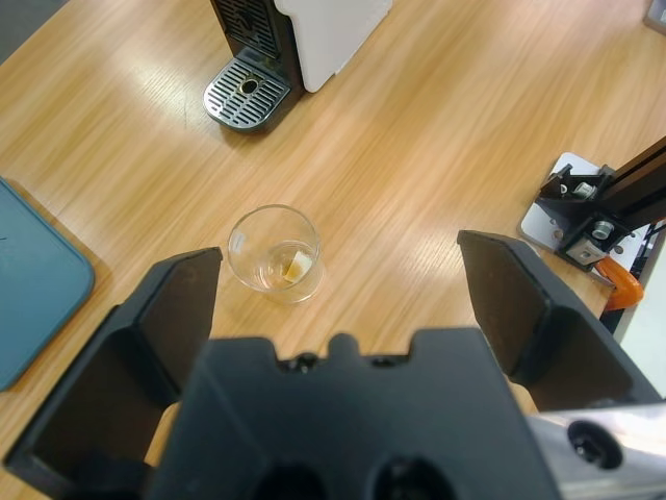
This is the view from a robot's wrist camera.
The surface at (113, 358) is 24.0 cm above the table.
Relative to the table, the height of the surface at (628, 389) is 24.9 cm.
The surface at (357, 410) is 26.1 cm above the table.
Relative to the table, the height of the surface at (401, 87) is 0.0 cm.
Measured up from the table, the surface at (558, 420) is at 25.7 cm.
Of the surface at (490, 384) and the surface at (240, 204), the surface at (240, 204) is lower.
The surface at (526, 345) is 22.6 cm above the table.
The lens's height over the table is 31.1 cm.
